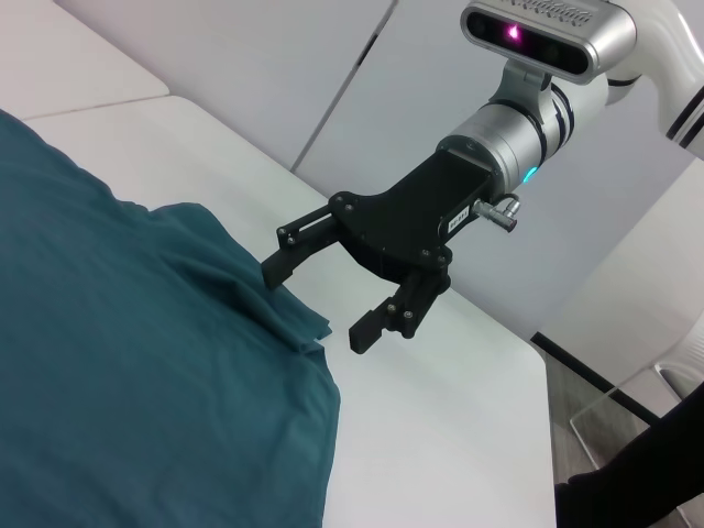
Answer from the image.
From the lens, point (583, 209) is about seventy-seven centimetres away.
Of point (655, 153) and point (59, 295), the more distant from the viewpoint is point (655, 153).
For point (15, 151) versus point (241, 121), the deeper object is point (241, 121).
